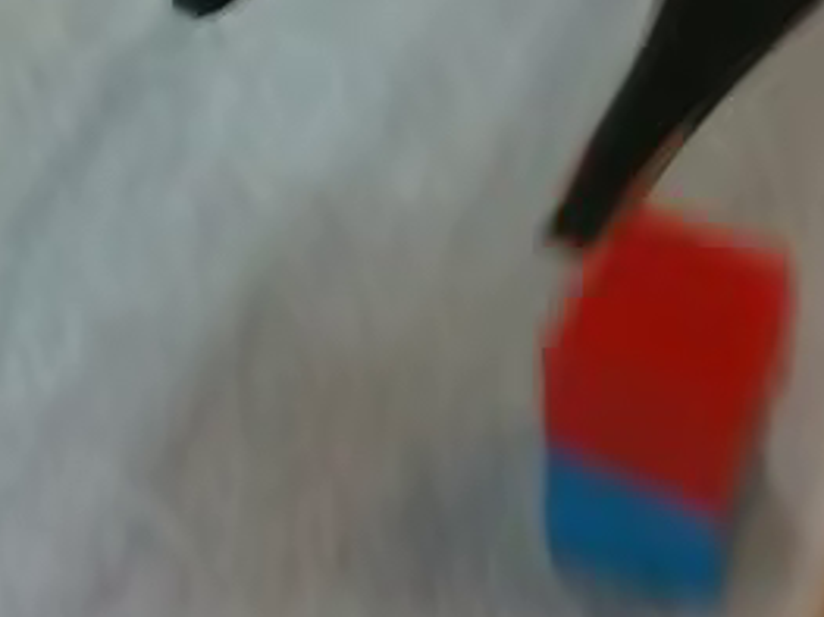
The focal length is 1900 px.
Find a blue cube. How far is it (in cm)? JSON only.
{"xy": [637, 527], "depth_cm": 39.0}
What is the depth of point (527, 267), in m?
0.47
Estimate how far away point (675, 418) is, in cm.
35.2
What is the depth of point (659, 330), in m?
0.35
